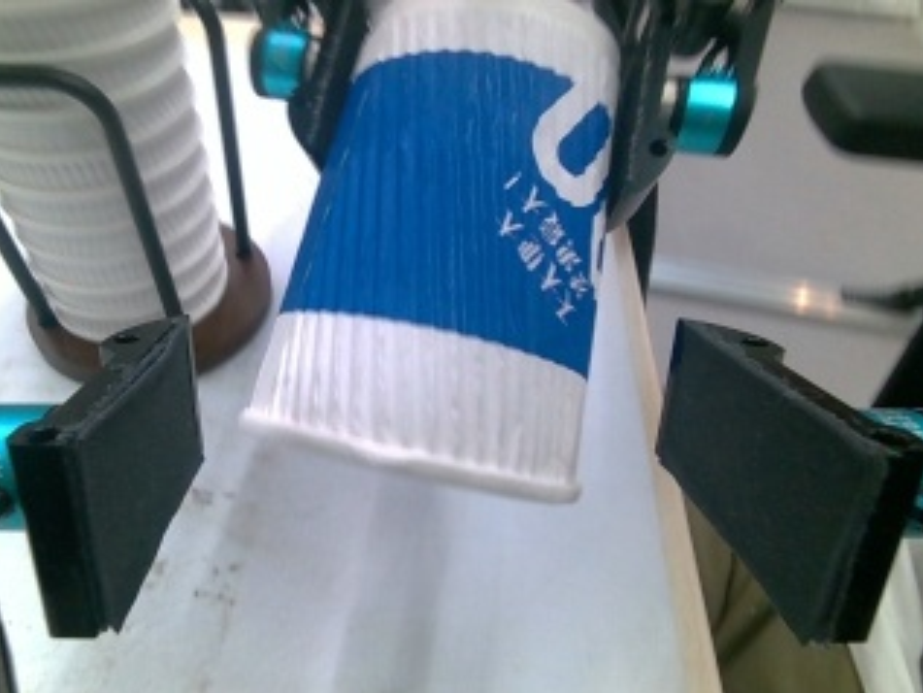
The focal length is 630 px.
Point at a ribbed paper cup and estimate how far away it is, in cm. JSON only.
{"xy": [426, 365], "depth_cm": 10.1}
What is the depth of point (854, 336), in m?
1.085
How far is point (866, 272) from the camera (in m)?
1.202
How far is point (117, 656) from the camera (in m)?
0.188
